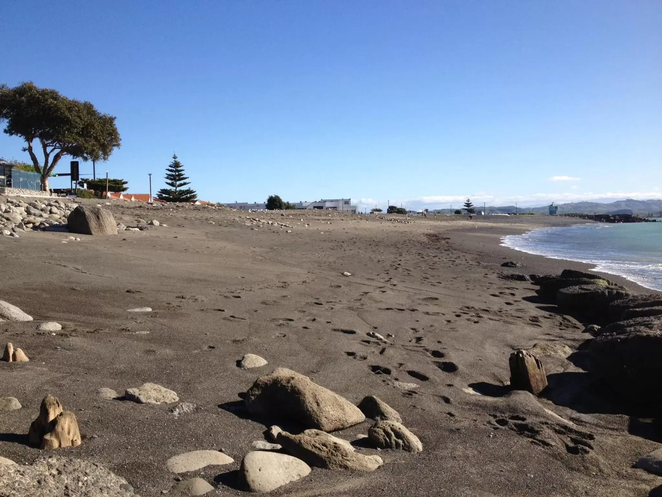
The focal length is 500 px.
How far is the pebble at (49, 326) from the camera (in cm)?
505.9
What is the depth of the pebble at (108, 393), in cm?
363.1
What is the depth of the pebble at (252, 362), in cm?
485.5
